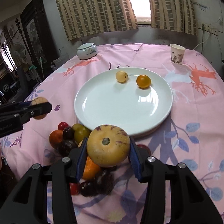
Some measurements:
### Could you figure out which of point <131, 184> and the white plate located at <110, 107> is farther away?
the white plate located at <110, 107>

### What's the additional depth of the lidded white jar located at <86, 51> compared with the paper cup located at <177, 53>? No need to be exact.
about 9 inches

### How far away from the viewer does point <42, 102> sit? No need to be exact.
about 6 inches

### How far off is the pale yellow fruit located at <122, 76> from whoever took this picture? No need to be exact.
about 12 inches

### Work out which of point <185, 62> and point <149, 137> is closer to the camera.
point <149, 137>

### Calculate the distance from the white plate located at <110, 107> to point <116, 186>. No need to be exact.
about 7 inches

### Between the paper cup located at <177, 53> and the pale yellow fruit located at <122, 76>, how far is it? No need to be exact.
about 11 inches

